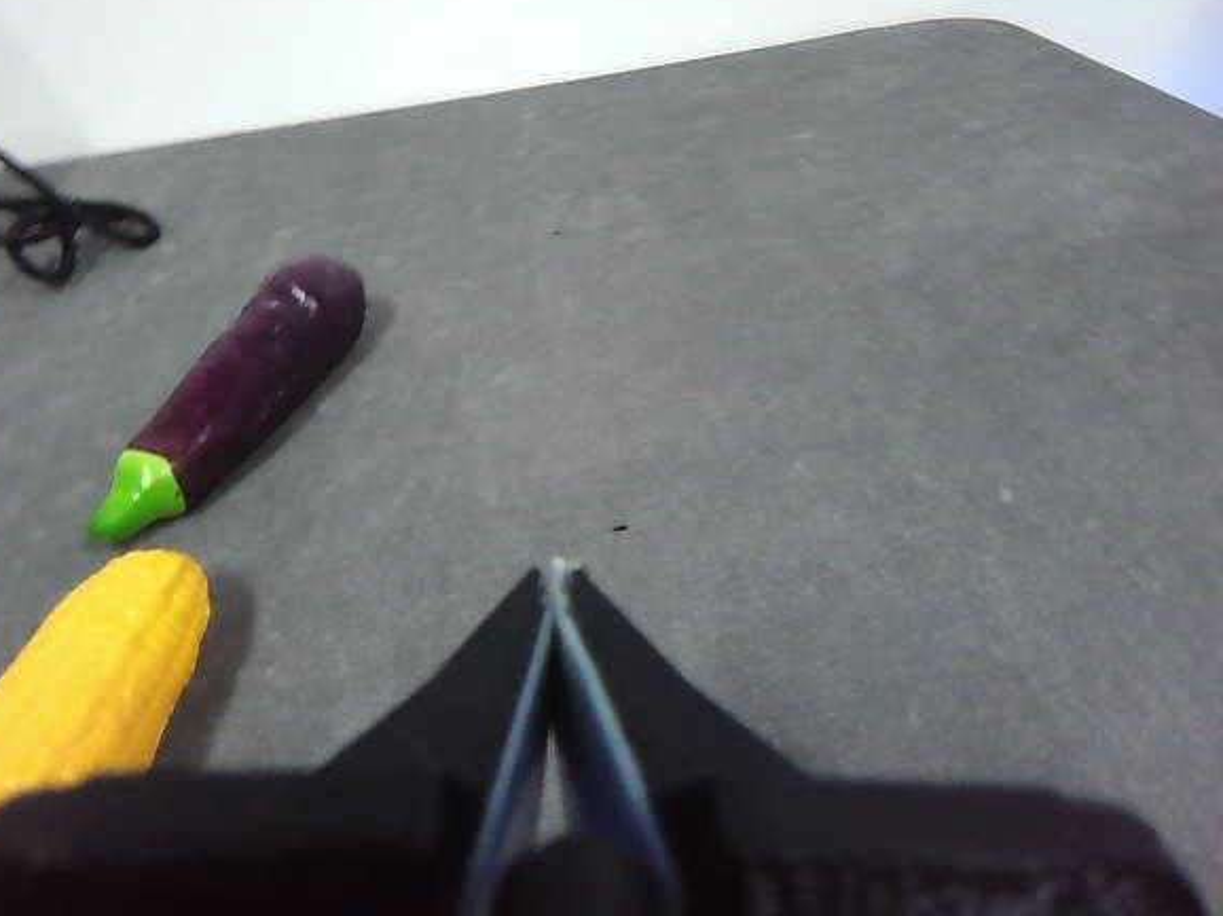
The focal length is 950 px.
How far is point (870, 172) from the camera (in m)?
0.528
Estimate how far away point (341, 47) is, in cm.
72.0
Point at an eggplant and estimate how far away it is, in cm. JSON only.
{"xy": [295, 333], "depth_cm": 38.6}
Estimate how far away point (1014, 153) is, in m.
0.526
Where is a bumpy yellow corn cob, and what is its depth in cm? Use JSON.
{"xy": [77, 709], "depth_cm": 22.6}
